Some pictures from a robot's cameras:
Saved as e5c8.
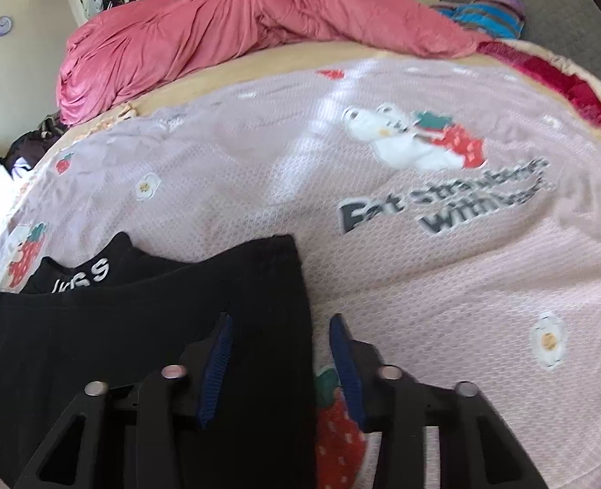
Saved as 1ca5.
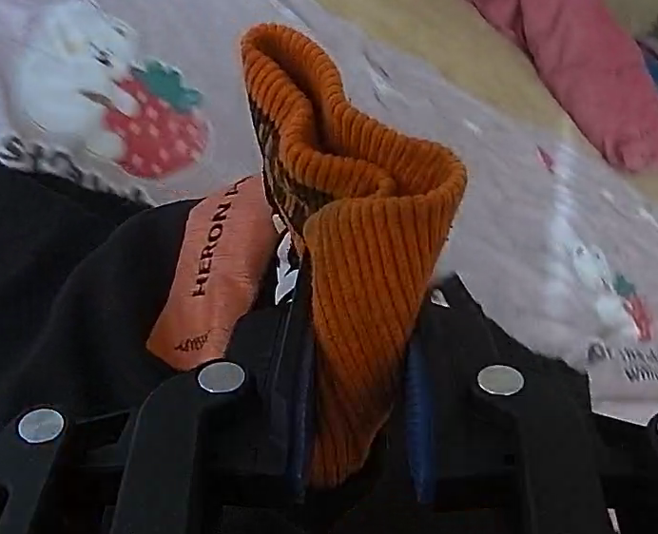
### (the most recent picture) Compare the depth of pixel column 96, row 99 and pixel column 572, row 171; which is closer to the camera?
pixel column 96, row 99

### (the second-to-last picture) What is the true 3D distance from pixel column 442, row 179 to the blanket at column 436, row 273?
9.7 cm

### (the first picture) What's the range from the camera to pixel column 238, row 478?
8.2 cm

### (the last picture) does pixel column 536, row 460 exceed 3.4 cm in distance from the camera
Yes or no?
yes

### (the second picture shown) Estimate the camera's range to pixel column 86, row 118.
34.4 cm

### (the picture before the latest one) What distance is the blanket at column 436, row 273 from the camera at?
14.8 cm

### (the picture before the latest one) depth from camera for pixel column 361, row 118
27.4 cm

